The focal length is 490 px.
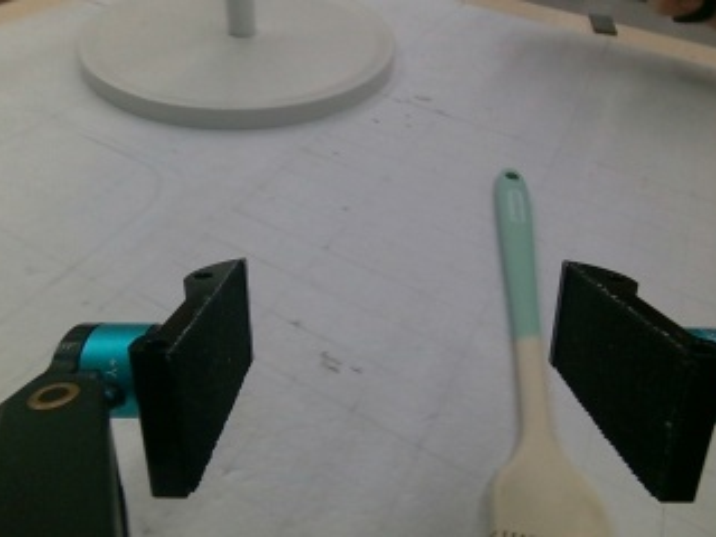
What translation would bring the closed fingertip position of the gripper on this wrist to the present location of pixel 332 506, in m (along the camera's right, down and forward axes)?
(-0.017, 0.061, 0.026)

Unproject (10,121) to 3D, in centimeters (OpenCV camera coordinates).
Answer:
(-18.9, -8.0, 26.1)

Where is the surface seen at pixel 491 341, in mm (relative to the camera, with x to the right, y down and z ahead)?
(50, 28, 184)

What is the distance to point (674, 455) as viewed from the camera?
2.79 inches

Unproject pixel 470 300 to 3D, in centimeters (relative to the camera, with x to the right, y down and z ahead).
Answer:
(4.6, 1.3, 19.7)

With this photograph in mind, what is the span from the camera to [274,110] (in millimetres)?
269

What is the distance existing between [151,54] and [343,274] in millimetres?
209

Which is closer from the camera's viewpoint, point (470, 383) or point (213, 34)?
point (470, 383)

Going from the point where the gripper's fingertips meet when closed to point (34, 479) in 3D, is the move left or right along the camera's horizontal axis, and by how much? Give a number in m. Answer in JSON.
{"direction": "left", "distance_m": 0.044}

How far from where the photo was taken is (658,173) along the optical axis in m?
0.272

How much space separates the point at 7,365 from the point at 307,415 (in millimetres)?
103

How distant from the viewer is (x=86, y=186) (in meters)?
0.228

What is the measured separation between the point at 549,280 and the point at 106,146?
228 mm

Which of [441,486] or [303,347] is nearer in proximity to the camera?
[441,486]

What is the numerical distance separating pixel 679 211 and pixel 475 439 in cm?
17.8

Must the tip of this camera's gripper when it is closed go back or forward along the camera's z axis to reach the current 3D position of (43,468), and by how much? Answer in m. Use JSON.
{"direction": "back", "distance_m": 0.061}

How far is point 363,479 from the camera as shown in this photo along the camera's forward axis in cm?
14.6

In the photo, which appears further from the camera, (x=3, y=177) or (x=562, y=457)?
(x=3, y=177)

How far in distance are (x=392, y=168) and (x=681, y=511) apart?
0.185 m

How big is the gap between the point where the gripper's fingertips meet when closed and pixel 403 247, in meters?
0.104

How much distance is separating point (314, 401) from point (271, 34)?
0.273 m

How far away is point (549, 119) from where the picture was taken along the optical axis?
0.998ft

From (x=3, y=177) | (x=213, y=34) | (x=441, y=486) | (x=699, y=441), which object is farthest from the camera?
(x=213, y=34)

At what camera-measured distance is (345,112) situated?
11.44 inches

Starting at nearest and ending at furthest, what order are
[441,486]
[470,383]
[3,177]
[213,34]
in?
[441,486], [470,383], [3,177], [213,34]

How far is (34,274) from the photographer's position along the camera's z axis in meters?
0.190

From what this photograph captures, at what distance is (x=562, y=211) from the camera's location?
242 millimetres
